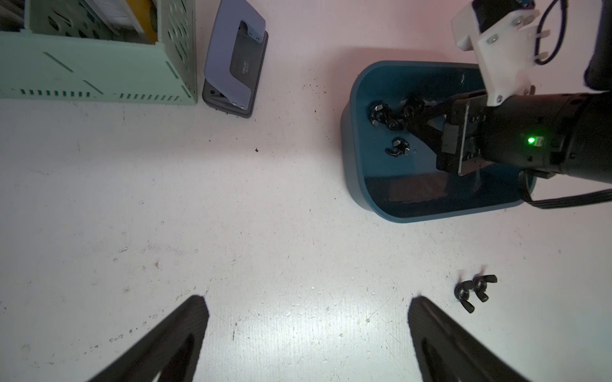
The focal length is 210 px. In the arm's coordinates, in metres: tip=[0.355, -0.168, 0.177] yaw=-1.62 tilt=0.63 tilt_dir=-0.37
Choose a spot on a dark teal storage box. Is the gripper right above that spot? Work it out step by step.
Dark teal storage box: pixel (400, 187)
Going straight down, the gripper lands at: (275, 250)
Offset right in the image ≈ 0.169 m
Offset up in the image ≈ 0.075 m
Image right, in the arm's axes = (cos(yaw), sin(yaw)) = (cos(-1.62), sin(-1.62)) = (-0.049, -0.999)
Image up, in the arm's axes = (-sin(yaw), cos(yaw)) = (0.999, -0.049)
Move = offset right × image right + offset up × image up = 0.169 × (-0.049, -0.999) + 0.075 × (0.999, -0.049) = (0.067, -0.173) m
Goal = tip + move = (0.355, -0.168) + (0.067, -0.173) = (0.422, -0.341) m
Length of the move = √(0.067² + (-0.173)²) = 0.186 m
Lined up (within 0.02 m)? 0.186 ≥ 0.02, so no
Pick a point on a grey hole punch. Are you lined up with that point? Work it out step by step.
Grey hole punch: pixel (241, 82)
Going straight down, the gripper lands at: (275, 250)
Offset right in the image ≈ -0.042 m
Offset up in the image ≈ 0.170 m
Image right, in the arm's axes = (cos(yaw), sin(yaw)) = (cos(-1.62), sin(-1.62)) = (-0.049, -0.999)
Image up, in the arm's axes = (-sin(yaw), cos(yaw)) = (0.999, -0.049)
Move = offset right × image right + offset up × image up = -0.042 × (-0.049, -0.999) + 0.170 × (0.999, -0.049) = (0.172, 0.034) m
Goal = tip + move = (0.355, -0.168) + (0.172, 0.034) = (0.527, -0.134) m
Length of the move = √(0.172² + 0.034²) = 0.175 m
Lined up (within 0.02 m)? 0.175 ≥ 0.02, so no
